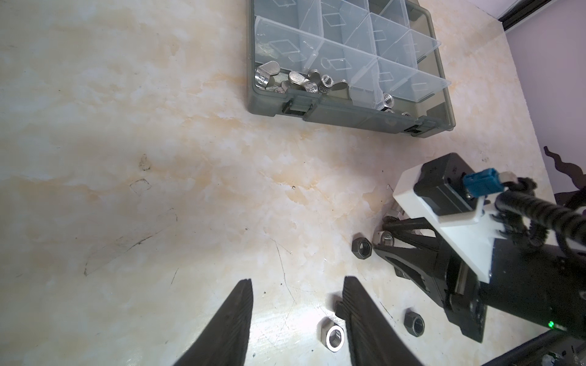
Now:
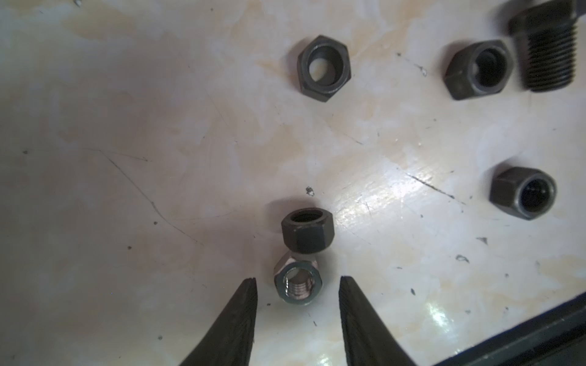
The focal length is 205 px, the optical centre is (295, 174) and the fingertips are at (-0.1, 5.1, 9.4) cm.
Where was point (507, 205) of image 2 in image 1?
[410, 327]
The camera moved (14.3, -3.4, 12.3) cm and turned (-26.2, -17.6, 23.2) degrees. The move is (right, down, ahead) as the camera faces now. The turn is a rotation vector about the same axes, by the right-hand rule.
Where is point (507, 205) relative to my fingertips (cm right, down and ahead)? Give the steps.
Match in image 1: (410, 327)
Lens distortion: small, but non-square pixels can throw off triangulation
Estimated depth ≈ 9.8 cm
Right of the camera = (x - centre x) * depth / focal length = (507 - 295) * 9.8 / 205 = 10.1 cm
Down from the camera = (y - centre y) * depth / focal length = (205 - 174) * 9.8 / 205 = 1.5 cm
From the fingertips = (right, down, depth) - fingertips = (10.1, 1.5, 9.8) - (-0.1, 5.1, 9.4) = (10.2, -3.6, 0.4) cm
Would closing now pinch that exact spot? no
